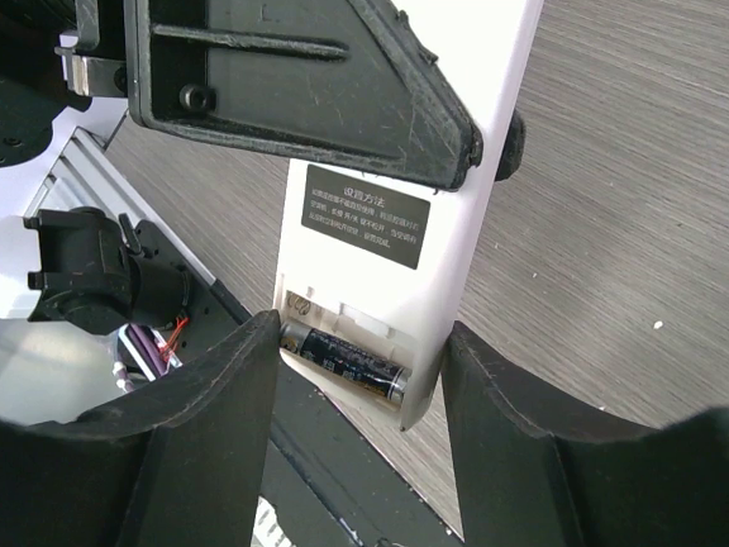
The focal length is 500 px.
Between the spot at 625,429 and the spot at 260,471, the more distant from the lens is the spot at 260,471.
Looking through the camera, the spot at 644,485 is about 1.9 inches away.
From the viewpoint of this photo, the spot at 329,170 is 4.9 inches away.
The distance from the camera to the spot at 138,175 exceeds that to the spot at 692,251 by 10.4 inches.
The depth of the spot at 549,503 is 2.5 inches.
